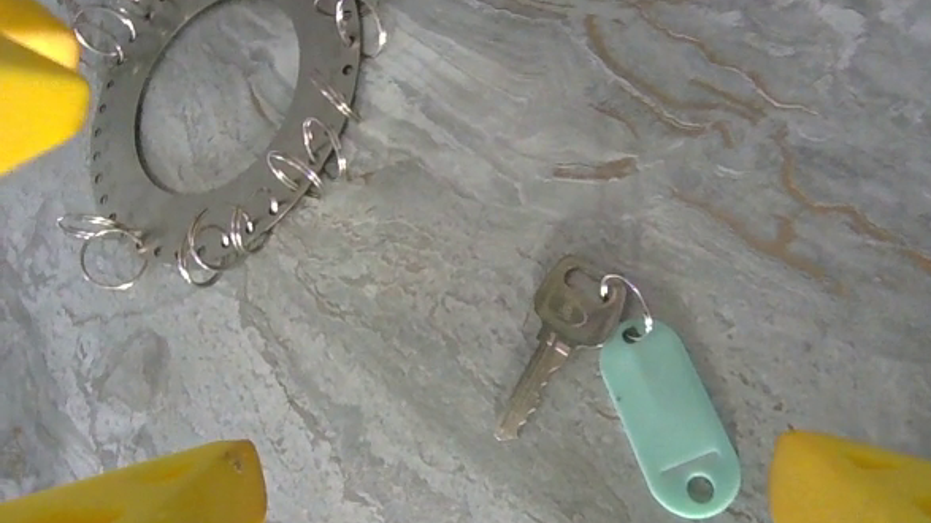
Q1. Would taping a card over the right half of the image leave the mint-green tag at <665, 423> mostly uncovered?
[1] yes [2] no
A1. [2] no

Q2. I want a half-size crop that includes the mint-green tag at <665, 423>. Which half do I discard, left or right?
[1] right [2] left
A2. [2] left

